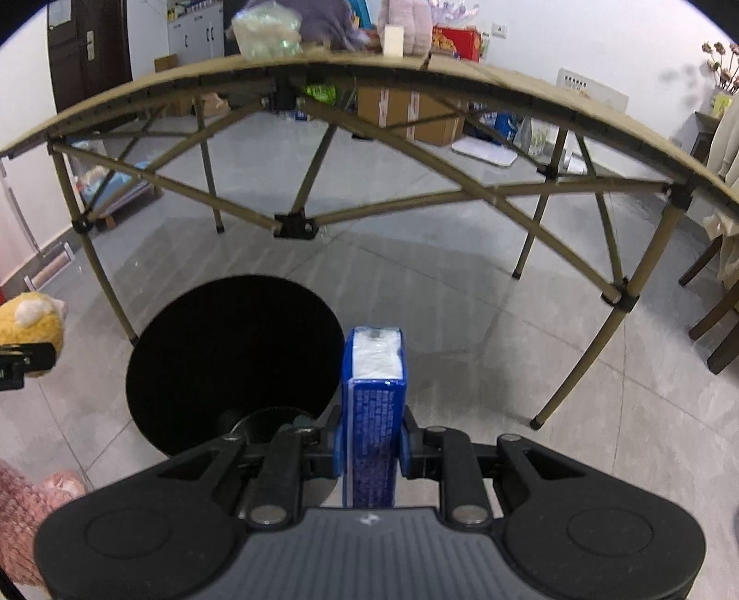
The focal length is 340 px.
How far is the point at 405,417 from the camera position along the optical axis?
0.384 feet

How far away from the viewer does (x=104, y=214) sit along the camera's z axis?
865mm

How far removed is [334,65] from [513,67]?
2056mm

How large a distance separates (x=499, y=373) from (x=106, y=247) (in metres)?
1.203

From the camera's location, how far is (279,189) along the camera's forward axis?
108.5 centimetres

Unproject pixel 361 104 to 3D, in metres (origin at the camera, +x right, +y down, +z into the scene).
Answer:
(-0.056, -1.219, 1.540)

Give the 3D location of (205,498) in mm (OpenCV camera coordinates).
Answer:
(-33, 33, 57)

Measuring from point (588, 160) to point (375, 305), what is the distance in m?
0.513

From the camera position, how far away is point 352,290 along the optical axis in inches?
30.06

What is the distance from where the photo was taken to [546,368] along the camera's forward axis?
0.651 metres

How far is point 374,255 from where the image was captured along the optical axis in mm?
855

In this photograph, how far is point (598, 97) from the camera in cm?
127.5

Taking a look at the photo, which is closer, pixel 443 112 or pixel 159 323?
pixel 159 323

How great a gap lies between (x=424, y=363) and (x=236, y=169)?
1.142 m

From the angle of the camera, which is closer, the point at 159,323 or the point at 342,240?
the point at 159,323

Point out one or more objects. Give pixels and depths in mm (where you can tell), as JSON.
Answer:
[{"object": "folding table", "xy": [351, 79]}, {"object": "narrow blue packet", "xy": [372, 406], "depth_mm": 112}]

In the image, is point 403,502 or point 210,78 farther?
point 403,502

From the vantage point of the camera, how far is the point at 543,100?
16.9 cm
